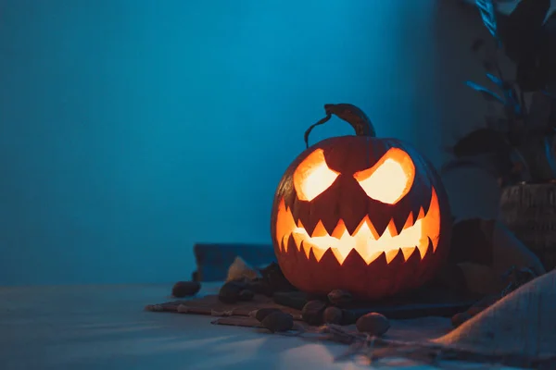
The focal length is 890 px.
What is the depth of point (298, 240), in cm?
115.8
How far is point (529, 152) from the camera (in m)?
1.347
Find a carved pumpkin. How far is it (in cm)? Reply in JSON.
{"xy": [360, 217], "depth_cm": 110.8}
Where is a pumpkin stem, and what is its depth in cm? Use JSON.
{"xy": [348, 117], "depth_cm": 122.6}
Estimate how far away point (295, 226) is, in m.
1.170
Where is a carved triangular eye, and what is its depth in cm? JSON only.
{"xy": [388, 177], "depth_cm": 115.1}
